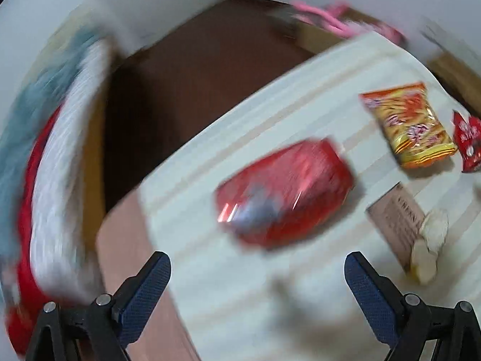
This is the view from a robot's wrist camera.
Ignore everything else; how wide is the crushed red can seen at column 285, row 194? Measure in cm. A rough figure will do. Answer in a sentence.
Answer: To fit around the crushed red can seen at column 285, row 194, the fingers should spread 7 cm.
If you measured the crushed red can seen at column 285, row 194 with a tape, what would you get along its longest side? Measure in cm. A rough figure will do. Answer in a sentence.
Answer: The span of the crushed red can seen at column 285, row 194 along its longest direction is 11 cm.
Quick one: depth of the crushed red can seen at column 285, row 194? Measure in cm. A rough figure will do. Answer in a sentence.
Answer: Along the camera's viewing axis, the crushed red can seen at column 285, row 194 is 17 cm out.
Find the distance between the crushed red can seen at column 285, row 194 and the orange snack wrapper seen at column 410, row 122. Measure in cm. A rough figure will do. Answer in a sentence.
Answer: distance from the crushed red can seen at column 285, row 194 to the orange snack wrapper seen at column 410, row 122 is roughly 15 cm
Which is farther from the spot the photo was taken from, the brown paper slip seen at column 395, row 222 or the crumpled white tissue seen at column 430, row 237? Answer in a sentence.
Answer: Between the brown paper slip seen at column 395, row 222 and the crumpled white tissue seen at column 430, row 237, the object deeper in the scene is the brown paper slip.
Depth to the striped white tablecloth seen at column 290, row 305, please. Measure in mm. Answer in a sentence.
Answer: Seen from the camera, the striped white tablecloth seen at column 290, row 305 lies at a depth of 187 mm.
